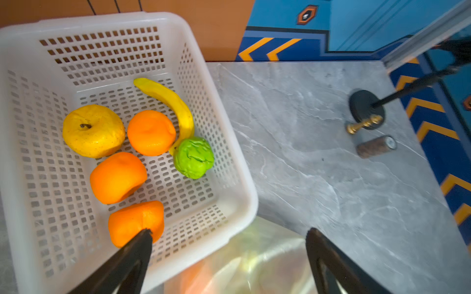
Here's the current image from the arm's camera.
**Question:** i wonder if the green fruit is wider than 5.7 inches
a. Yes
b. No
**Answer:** b

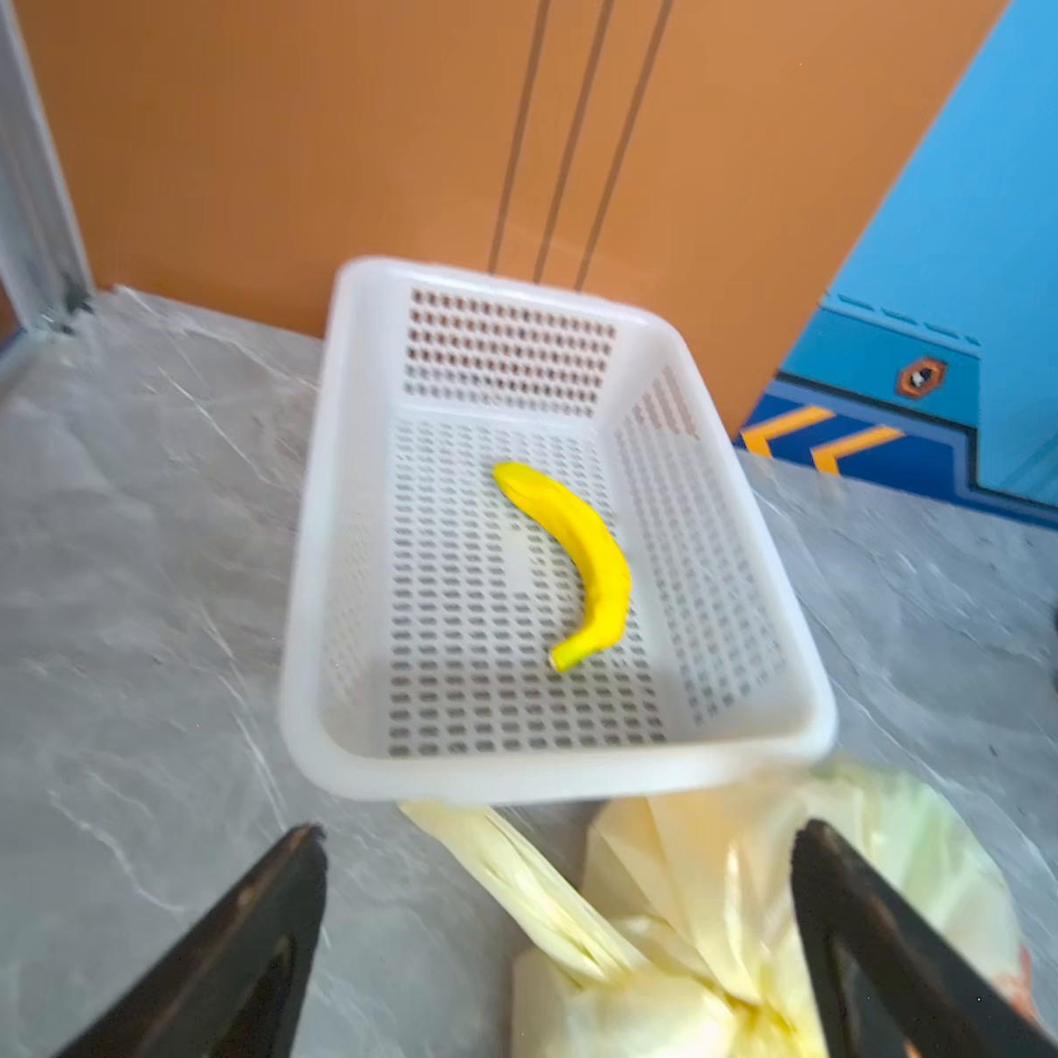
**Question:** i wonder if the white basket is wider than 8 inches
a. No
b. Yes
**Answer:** b

